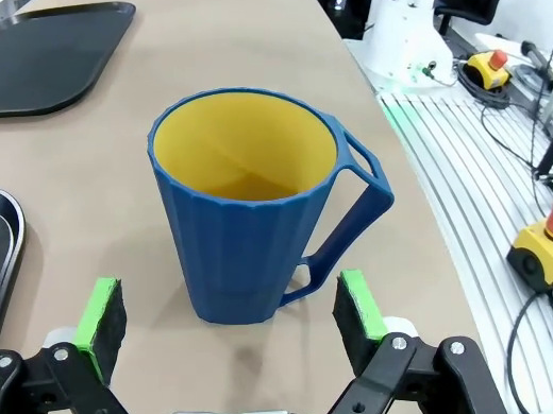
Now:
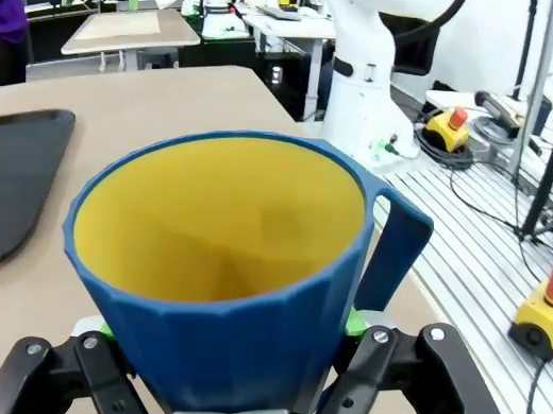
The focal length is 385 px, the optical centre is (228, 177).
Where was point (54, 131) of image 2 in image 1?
[115, 19]
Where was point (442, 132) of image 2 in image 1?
[482, 69]
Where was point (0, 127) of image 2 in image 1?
[66, 16]
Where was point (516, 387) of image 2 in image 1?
[505, 309]
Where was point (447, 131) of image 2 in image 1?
[486, 69]
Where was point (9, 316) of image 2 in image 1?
[61, 149]
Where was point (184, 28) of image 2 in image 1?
out of view
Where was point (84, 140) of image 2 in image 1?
[142, 27]
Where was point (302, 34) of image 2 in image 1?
out of view
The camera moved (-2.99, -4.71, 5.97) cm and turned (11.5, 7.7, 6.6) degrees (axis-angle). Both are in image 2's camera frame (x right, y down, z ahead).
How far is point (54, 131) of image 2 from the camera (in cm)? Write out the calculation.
Match in image 1: (115, 19)
Lens distortion: too large to triangulate
Depth: about 50.8 cm
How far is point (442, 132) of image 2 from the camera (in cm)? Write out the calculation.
Match in image 1: (482, 69)
Lens distortion: too large to triangulate
Depth: about 76.9 cm
